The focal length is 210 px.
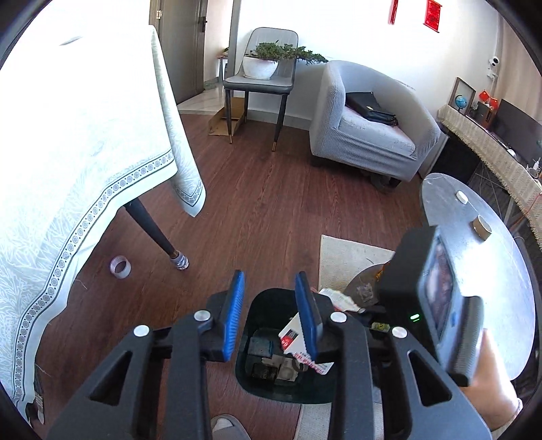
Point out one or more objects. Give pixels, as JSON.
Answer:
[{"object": "dark bin", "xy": [257, 315]}]

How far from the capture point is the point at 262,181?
106.1 cm

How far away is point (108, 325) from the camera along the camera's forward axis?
0.496m

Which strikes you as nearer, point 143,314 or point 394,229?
point 143,314

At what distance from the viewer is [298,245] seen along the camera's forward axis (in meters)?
0.822

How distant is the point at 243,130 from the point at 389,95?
110.7 centimetres

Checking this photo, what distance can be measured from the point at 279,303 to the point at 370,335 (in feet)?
1.312

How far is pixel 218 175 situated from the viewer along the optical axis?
1063 millimetres

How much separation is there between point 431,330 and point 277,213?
0.854 metres

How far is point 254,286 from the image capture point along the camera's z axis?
689 millimetres

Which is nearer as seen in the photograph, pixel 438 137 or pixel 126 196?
pixel 126 196

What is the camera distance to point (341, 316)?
0.079 metres

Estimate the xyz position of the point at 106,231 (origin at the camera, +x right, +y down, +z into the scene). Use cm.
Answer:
(-74.7, 3.2, 74.0)

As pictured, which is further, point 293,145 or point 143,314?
point 293,145

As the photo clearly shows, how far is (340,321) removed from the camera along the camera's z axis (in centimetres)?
7.5

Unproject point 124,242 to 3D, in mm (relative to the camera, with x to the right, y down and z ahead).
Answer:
(-610, 78, 723)

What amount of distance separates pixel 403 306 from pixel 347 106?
4.457 feet

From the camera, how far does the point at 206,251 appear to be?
2.480 feet
